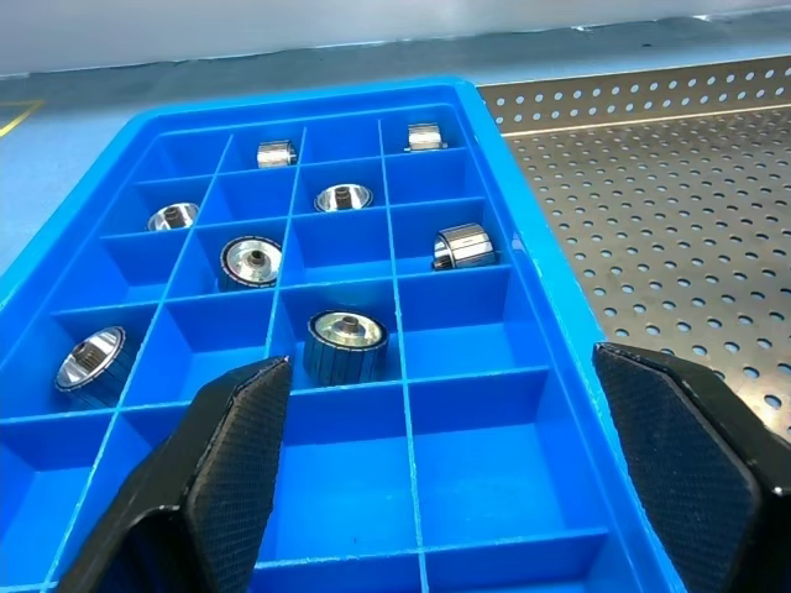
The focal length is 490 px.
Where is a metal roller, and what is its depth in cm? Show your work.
Position in the image: (347, 342)
Edges: (305, 344), (385, 354)
Span in pixels = √((385 - 305)² + (354 - 344)²) = 81 px
True span ≈ 3.4 cm
Distance from the camera = focal length · true span / span in pixels = 490 · 3.4 / 81 = 20.6 cm
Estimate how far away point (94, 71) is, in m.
0.664
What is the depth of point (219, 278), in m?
0.262
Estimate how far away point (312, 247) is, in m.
0.281
